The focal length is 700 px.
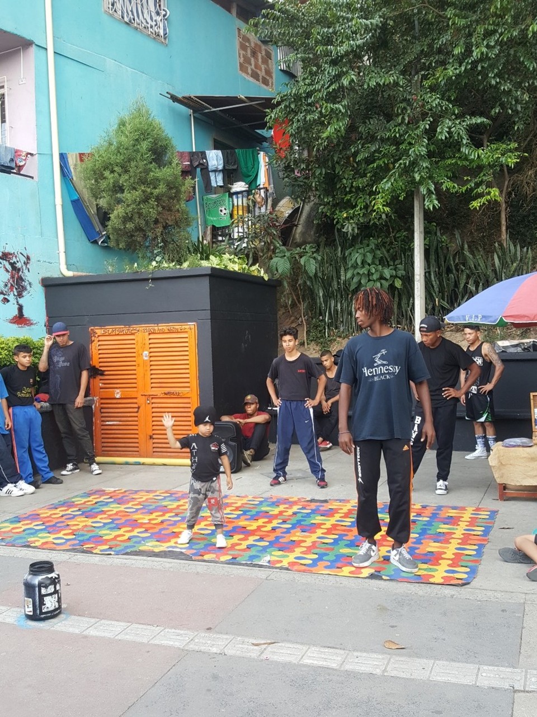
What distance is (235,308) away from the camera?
411 inches

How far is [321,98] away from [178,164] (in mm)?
2457

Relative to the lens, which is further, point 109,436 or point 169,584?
point 109,436

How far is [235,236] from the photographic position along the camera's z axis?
13.6 metres

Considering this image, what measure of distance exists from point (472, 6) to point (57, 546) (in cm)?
937

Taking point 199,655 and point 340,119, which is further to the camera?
point 340,119

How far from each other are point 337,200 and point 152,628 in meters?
9.70

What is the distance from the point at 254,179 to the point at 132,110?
11.4 feet

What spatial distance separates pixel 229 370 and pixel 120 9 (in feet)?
22.5

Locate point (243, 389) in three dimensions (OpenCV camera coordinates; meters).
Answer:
(-0.37, 0.46, 10.48)

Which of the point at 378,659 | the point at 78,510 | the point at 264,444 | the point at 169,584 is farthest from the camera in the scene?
the point at 264,444

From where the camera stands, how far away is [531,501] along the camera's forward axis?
700 cm

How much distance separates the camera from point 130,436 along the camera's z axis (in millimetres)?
10094

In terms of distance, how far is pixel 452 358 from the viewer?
24.0 ft

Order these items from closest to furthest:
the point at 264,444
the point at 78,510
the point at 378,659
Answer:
the point at 378,659, the point at 78,510, the point at 264,444

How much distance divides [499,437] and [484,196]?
394 centimetres

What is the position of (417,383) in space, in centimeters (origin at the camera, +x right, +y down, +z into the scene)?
(106, 18, 502)

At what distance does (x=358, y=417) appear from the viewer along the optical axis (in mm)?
4977

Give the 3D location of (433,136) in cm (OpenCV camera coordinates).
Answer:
(262, -351, 1117)

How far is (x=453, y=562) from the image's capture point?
5.17m

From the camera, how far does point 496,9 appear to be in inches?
378

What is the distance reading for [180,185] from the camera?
10.7m

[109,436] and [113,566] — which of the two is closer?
[113,566]
